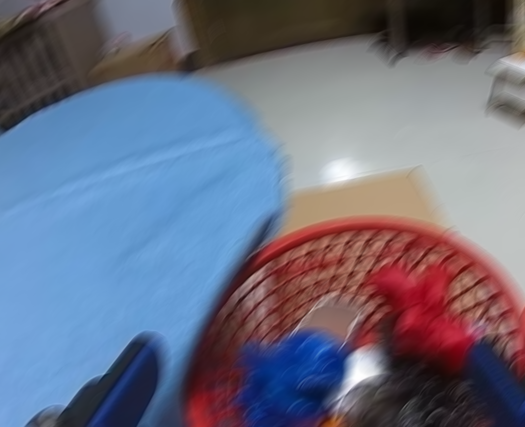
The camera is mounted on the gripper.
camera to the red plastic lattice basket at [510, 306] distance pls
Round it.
0.2m

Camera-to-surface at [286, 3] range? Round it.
2.3m

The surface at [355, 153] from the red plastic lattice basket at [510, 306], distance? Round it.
1.2m

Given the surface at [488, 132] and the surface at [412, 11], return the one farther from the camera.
The surface at [412, 11]

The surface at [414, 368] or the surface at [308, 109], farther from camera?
The surface at [308, 109]

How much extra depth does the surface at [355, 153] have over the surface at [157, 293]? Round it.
1.1m

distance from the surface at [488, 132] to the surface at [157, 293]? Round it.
1.5m

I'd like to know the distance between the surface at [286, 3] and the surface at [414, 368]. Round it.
2.6m

